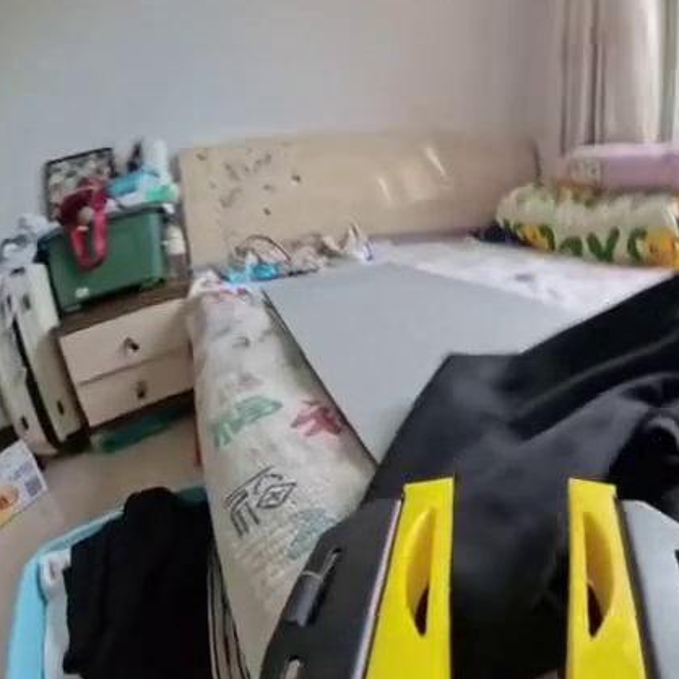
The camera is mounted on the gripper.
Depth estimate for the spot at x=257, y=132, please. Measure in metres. 2.77
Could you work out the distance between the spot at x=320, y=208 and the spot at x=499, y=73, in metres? 1.67
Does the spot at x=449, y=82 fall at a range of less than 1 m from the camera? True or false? false
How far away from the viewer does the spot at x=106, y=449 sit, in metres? 2.11
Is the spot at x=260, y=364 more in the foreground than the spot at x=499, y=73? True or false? true
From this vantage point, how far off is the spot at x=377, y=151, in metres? 2.96
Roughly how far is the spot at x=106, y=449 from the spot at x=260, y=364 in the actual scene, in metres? 1.61
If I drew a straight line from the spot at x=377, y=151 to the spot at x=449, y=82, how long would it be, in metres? 0.75
